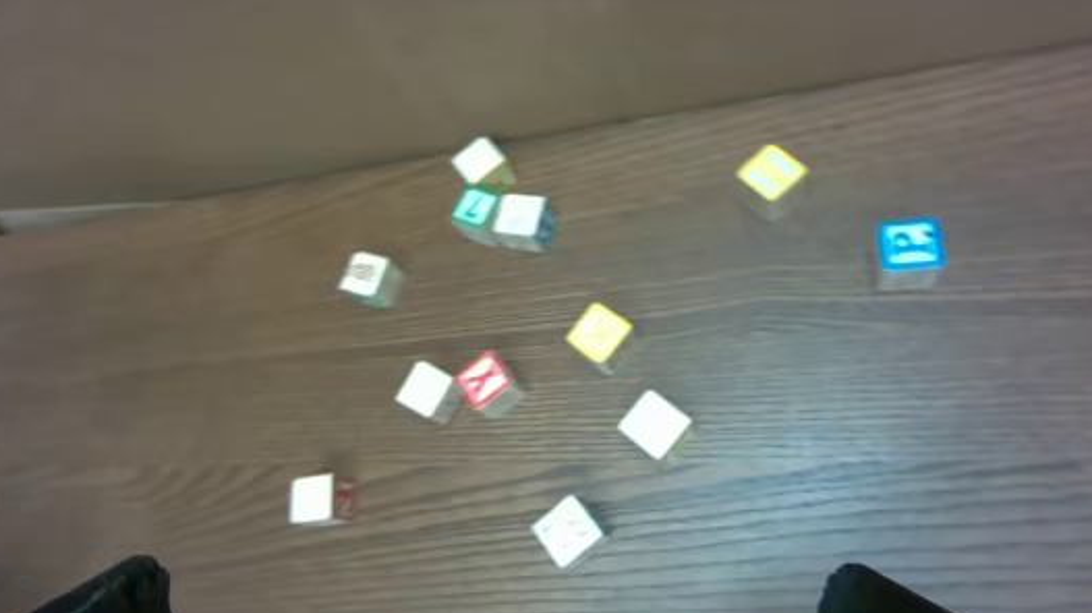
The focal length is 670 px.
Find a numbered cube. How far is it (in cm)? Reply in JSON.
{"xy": [912, 245], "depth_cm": 36.7}
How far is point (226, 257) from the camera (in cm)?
59.6
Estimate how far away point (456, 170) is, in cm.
53.6
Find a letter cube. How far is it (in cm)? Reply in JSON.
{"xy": [492, 392], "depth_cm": 42.9}
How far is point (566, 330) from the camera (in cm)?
45.8
